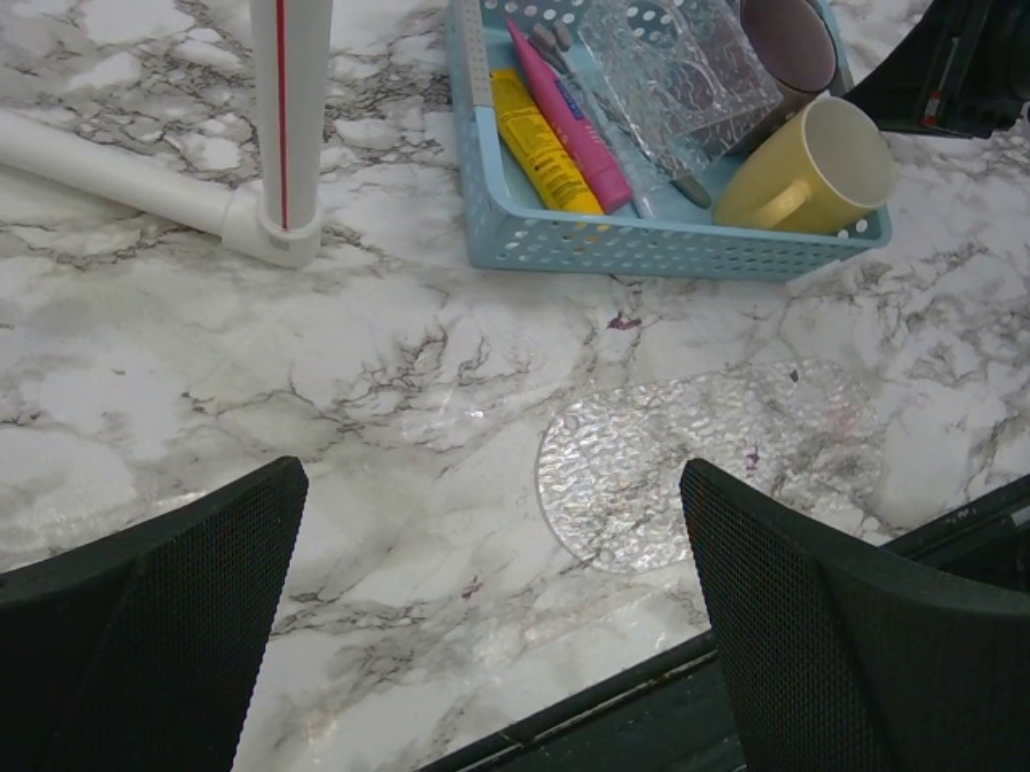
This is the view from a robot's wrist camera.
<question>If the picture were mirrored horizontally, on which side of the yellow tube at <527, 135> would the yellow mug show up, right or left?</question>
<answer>Left.</answer>
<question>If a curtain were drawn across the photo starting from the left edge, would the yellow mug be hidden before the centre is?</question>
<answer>No.</answer>
